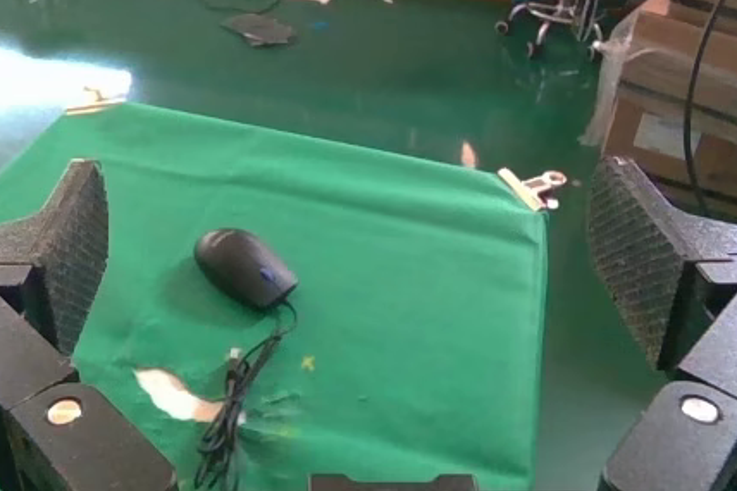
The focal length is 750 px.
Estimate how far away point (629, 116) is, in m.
1.887
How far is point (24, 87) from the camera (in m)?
2.332
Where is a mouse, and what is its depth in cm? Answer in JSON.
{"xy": [243, 267], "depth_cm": 69.1}
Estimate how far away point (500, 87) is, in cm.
249.0
